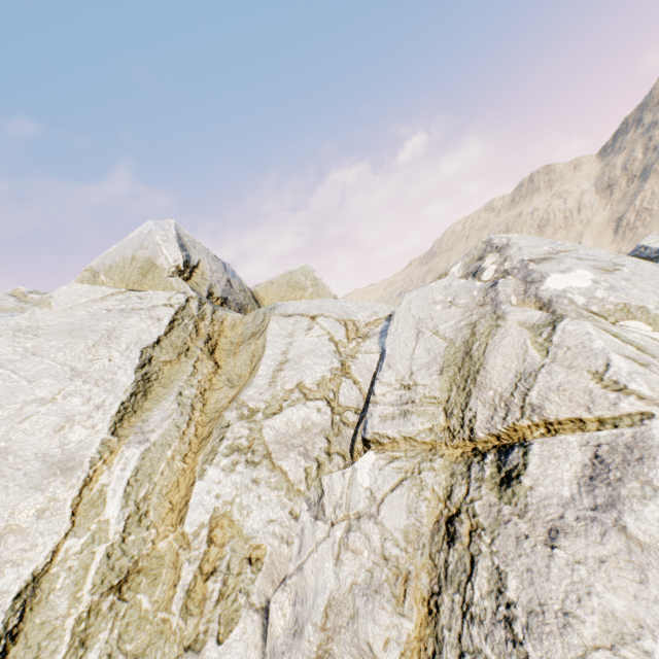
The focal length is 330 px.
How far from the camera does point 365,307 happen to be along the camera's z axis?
930 centimetres

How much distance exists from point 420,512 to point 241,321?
687cm

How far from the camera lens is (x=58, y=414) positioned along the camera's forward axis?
19.9 feet

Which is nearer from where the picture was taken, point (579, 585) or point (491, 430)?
point (579, 585)

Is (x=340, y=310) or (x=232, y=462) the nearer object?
(x=232, y=462)

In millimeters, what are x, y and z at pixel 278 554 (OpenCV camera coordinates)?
(-816, 3603, 5277)

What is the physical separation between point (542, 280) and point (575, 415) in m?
2.37

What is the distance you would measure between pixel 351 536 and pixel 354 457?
2018 millimetres

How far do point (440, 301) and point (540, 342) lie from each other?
6.70 ft

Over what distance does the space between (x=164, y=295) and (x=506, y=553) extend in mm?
8699

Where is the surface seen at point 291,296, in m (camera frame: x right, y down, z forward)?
(-1.68, -1.49, 14.70)

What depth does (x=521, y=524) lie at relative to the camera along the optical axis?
10.5ft

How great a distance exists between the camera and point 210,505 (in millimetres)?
5605

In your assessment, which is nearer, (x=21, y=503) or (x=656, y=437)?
(x=656, y=437)

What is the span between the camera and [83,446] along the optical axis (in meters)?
5.74

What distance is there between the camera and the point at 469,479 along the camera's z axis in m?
3.96

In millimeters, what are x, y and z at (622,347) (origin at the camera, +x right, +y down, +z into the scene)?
(3136, 193, 3527)

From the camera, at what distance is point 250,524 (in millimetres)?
5504

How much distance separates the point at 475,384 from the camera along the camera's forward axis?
4.62 metres

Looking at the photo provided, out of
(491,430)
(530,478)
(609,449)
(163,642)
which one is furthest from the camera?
(163,642)

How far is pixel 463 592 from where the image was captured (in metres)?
3.35

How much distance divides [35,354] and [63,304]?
1592mm

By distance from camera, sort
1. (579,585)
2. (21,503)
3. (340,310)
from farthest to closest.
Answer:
(340,310), (21,503), (579,585)
